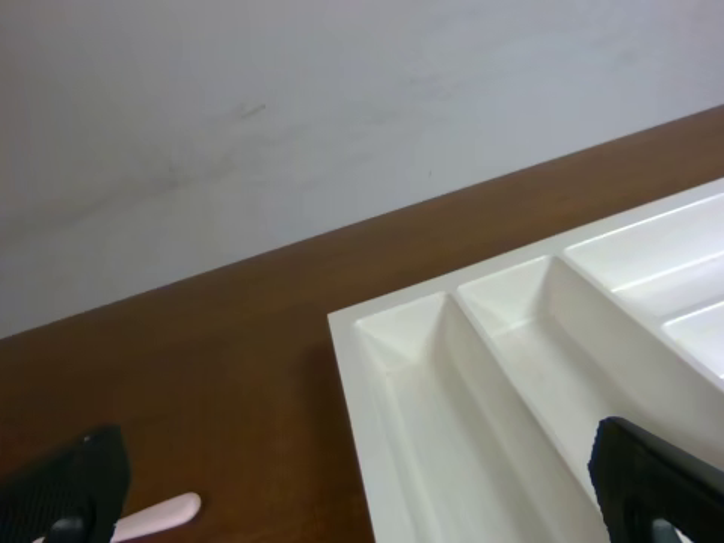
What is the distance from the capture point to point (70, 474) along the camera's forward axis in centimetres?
7.7

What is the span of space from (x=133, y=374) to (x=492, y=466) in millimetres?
345

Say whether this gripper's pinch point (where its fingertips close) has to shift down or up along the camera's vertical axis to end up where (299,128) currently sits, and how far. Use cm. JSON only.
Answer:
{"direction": "up", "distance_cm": 19.7}

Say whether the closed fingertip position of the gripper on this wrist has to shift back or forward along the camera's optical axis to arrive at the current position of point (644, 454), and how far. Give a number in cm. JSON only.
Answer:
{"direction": "back", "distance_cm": 1.7}

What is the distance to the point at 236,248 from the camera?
61.1 centimetres

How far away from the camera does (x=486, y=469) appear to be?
0.935ft

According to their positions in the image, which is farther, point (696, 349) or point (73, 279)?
point (73, 279)

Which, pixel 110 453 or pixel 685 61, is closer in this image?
pixel 110 453

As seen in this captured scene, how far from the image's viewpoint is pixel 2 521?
64 millimetres

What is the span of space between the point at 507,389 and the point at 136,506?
256 millimetres

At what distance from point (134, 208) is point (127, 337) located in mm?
151

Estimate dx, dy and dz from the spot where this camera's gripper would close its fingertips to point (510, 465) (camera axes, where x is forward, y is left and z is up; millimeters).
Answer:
(187, -87, -78)

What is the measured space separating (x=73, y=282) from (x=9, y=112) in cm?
20.3

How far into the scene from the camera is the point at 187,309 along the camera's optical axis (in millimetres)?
547

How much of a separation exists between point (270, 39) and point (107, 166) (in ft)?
0.756

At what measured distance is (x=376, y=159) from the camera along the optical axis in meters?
0.588

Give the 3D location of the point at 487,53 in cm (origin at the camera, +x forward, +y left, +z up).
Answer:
(55.3, -14.3, 24.7)

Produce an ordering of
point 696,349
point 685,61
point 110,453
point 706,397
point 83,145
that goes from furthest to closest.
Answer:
point 685,61, point 83,145, point 696,349, point 706,397, point 110,453

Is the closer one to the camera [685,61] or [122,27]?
[122,27]

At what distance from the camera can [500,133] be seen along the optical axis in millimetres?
595

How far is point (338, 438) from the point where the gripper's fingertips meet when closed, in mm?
246

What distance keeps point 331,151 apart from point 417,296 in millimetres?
284

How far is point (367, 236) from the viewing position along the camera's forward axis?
22.72 inches

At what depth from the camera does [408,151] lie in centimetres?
58.9

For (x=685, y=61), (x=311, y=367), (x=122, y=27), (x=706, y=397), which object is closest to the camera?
(x=706, y=397)

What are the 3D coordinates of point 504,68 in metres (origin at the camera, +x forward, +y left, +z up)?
(0.563, -0.164, 0.234)

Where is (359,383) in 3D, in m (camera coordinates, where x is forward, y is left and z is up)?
(0.299, 0.001, -0.069)
